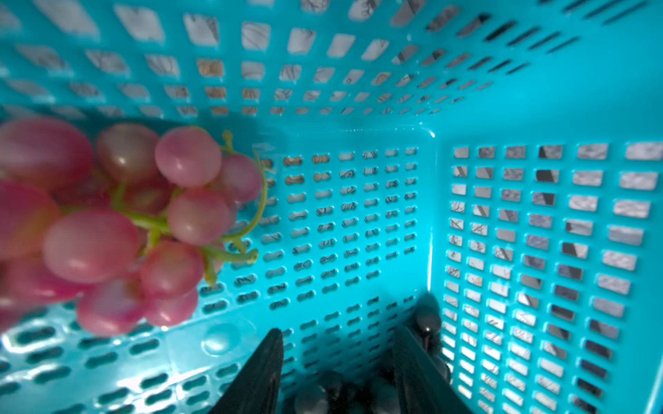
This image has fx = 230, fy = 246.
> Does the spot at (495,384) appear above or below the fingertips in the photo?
below
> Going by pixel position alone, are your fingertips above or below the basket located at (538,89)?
below
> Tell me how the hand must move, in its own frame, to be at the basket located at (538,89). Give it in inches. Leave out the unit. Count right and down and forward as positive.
(3.3, -3.3, 1.8)
